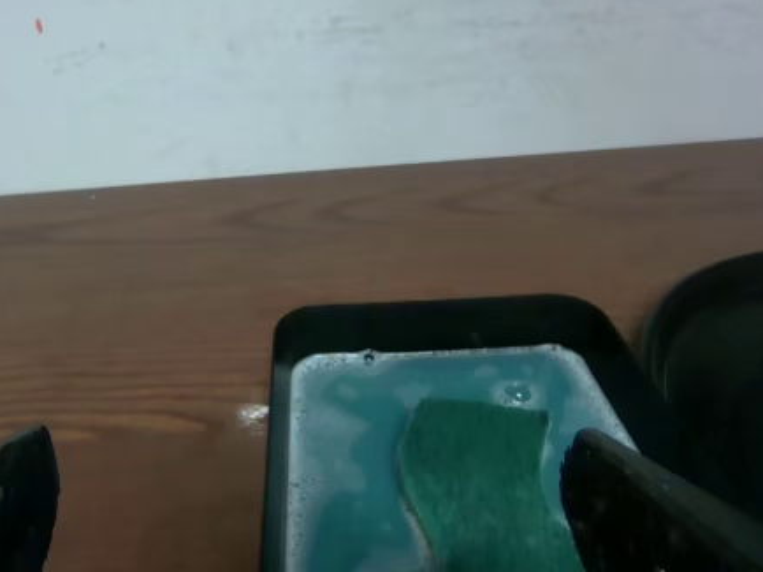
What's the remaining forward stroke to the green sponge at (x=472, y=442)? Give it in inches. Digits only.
4.9
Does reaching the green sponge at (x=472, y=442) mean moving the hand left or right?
right
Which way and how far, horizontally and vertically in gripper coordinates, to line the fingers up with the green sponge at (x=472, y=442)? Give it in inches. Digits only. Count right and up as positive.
2.9, -4.7
